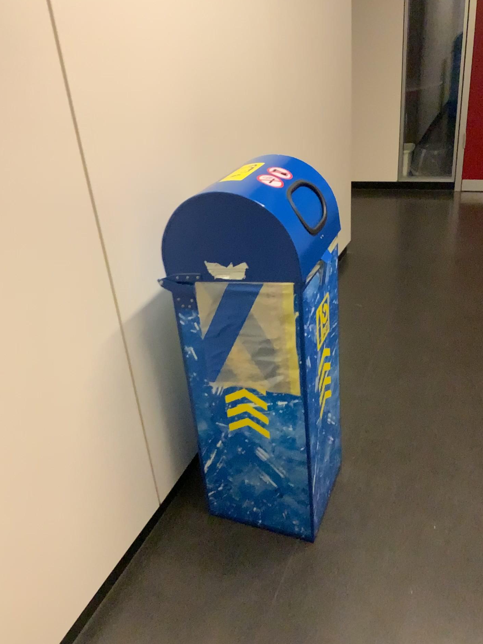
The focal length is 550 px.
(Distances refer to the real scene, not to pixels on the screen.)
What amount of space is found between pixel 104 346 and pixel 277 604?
85 centimetres

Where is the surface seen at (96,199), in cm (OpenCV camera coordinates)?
(-35, -30, 135)

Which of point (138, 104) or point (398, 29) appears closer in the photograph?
point (138, 104)

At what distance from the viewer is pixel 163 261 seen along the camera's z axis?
1.42 metres

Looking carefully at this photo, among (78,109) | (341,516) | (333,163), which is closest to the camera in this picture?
(78,109)

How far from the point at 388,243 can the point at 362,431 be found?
205 centimetres

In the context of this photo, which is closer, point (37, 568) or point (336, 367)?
point (37, 568)

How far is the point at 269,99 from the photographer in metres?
2.24

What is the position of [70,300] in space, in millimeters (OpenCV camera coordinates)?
(-407, -52, 1312)

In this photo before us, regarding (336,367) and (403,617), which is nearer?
(403,617)

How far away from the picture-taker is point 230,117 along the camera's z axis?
1.96 m

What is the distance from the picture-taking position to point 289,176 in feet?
4.63

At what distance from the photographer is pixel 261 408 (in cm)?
153

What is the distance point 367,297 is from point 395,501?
1.50 m

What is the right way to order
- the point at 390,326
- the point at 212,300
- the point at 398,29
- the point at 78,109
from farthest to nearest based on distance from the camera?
the point at 398,29 > the point at 390,326 > the point at 212,300 > the point at 78,109

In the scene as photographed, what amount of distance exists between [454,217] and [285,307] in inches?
131

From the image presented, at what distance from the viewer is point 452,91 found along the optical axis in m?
4.52

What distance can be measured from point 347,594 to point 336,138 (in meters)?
2.52

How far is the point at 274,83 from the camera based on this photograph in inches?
89.5

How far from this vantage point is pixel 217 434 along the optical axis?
1.65 m

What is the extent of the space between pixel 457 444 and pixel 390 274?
1552mm

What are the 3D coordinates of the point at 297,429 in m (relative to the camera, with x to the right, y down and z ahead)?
(0.16, 0.31, 1.58)

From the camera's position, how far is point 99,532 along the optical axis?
5.00 ft
